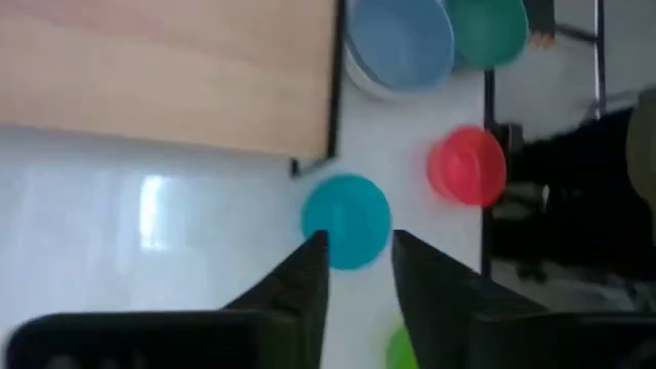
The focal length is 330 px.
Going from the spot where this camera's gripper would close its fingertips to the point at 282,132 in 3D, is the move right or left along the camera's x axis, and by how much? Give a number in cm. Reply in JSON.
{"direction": "left", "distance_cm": 5.4}

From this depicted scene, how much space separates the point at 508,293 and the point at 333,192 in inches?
15.82

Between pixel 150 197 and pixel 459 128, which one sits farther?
pixel 459 128

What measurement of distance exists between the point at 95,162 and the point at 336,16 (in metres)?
0.316

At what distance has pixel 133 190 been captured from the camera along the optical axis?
39.1cm

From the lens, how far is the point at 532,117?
1.942 metres

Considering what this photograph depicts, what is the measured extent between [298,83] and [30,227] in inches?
12.91

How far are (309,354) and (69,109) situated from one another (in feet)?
0.936

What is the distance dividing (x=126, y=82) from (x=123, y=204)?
177 mm

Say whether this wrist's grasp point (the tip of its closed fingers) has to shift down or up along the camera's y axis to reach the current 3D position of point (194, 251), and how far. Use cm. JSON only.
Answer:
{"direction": "down", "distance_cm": 5.9}

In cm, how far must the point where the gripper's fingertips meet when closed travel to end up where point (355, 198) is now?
36.0

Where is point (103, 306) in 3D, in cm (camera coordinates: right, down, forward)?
(-25.7, 13.4, 37.0)

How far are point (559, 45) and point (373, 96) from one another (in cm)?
223.5

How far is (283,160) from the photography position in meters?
0.454

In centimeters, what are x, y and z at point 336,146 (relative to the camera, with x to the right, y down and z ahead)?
(0.5, -3.9, 31.0)

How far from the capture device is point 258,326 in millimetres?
35

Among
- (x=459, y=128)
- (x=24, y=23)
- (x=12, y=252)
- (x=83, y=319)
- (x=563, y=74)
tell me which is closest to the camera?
(x=83, y=319)

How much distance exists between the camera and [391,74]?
454 millimetres

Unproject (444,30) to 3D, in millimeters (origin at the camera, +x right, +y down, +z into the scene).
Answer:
(150, -210, 438)

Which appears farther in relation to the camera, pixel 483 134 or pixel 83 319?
pixel 483 134

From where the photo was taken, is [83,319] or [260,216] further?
[260,216]

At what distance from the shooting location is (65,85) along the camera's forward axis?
25.1cm

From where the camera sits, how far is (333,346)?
0.464 m

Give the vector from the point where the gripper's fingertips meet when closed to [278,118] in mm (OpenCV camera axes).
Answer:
(-58, -83, 193)

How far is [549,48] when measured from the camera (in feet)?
6.736

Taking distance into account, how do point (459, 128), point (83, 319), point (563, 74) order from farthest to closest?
point (563, 74) → point (459, 128) → point (83, 319)

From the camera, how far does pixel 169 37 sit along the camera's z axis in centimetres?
28.0
